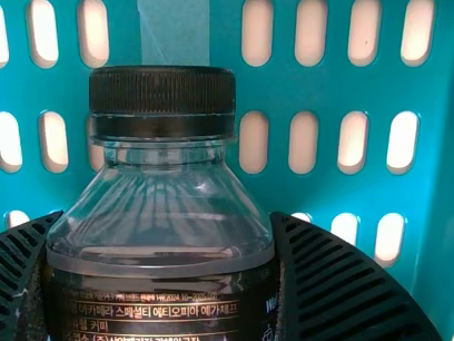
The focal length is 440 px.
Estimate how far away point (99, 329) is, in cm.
10.2
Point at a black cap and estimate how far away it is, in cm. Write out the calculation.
Location: (171, 103)
Endpoints: (89, 102), (234, 102)
Span in pixels = 234 − 89 = 145 px
Real span ≈ 3.7 cm
Depth = focal length × real span / span in pixels = 440 × 3.7 / 145 = 11.2 cm
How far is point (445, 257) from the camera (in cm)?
15.9
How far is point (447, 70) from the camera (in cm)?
14.7
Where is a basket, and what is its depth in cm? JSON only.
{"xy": [394, 86], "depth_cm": 15.0}
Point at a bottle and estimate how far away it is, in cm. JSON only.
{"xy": [159, 279], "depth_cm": 9.9}
